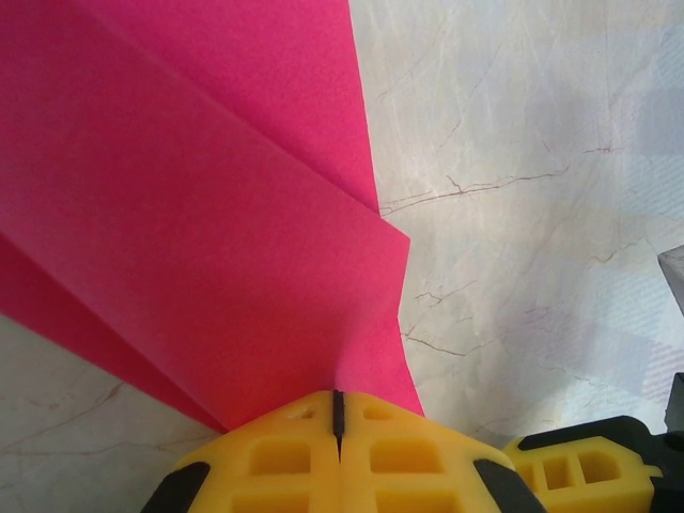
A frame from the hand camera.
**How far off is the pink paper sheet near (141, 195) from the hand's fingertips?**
Estimated at 6.2 cm.

